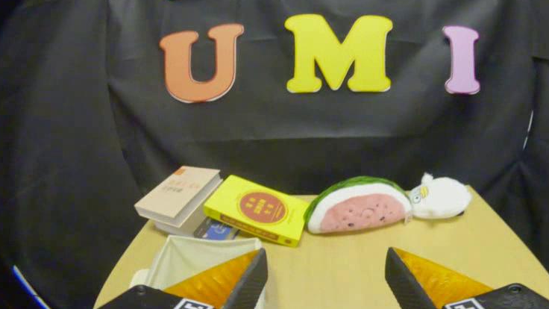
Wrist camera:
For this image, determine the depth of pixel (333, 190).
59.8 centimeters
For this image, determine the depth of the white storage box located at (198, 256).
44.7 centimeters
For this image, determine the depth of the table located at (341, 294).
41.1 centimeters
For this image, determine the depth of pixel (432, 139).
75.5 centimeters
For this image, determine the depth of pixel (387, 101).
74.2 centimeters
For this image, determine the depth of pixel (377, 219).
56.3 centimeters
